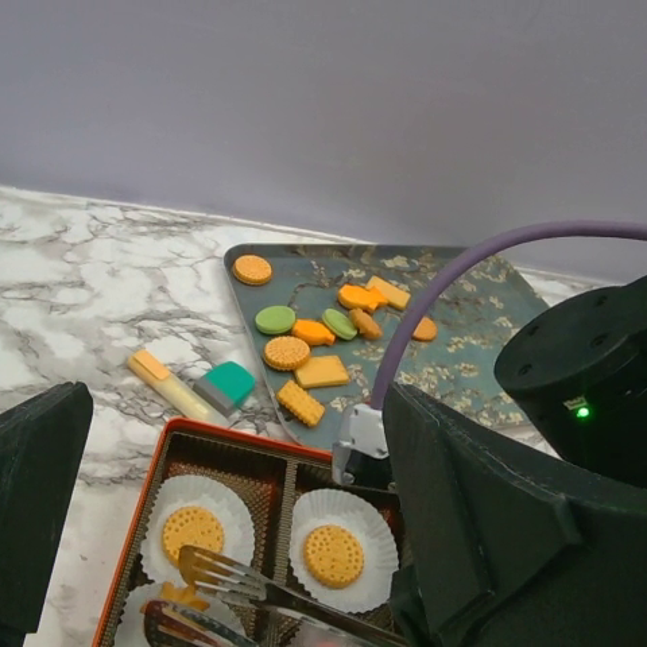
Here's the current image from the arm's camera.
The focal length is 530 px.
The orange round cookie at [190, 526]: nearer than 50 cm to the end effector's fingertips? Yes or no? yes
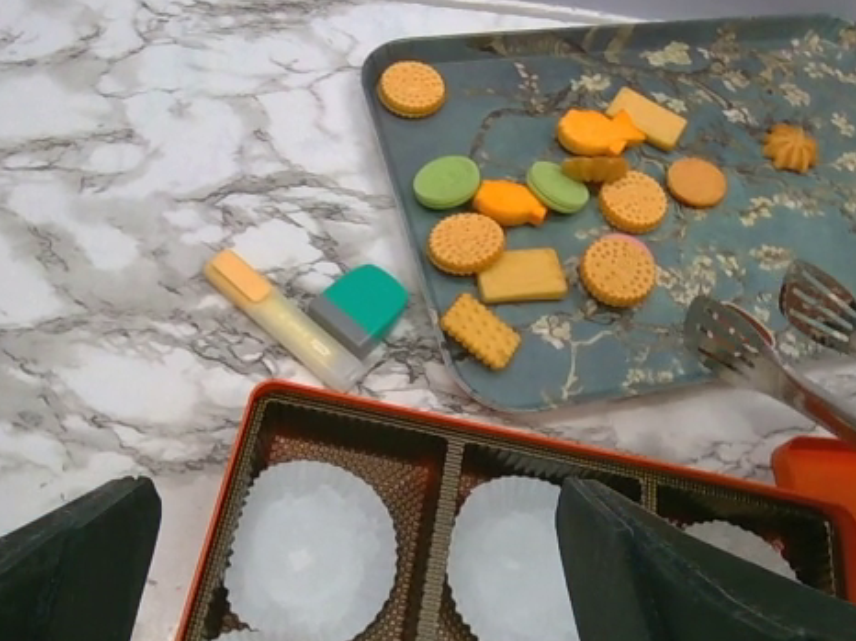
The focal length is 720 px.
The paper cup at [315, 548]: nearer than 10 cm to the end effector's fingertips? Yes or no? no
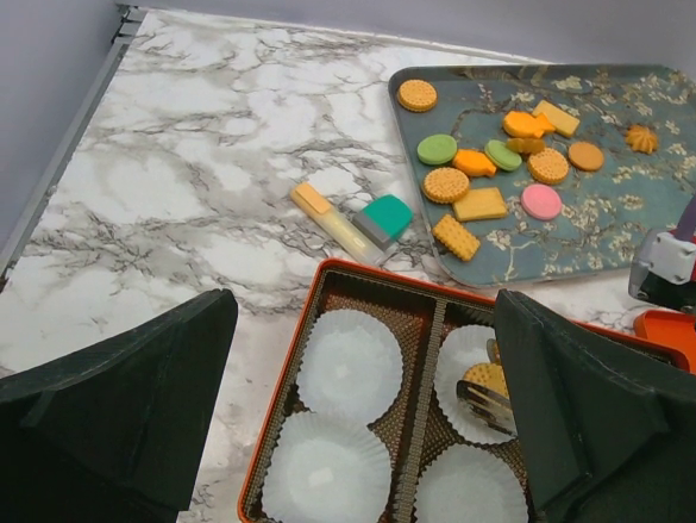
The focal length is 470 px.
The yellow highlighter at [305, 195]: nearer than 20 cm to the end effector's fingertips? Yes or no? no
